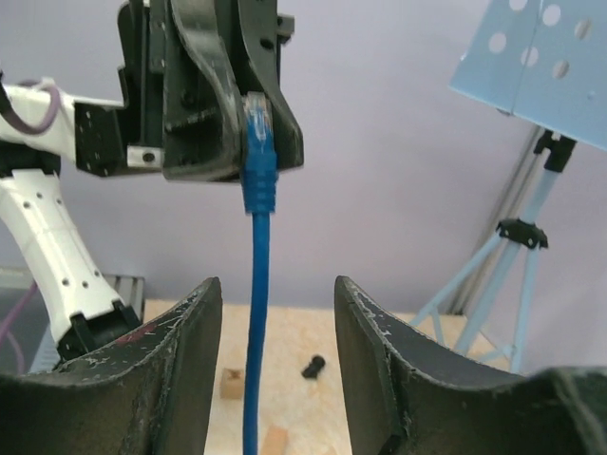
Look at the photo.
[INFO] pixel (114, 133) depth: 0.294m
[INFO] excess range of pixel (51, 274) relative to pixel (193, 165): 0.240m
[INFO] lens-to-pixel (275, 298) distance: 0.854m
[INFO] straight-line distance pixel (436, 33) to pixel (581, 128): 0.326m
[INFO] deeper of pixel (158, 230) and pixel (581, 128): pixel (158, 230)
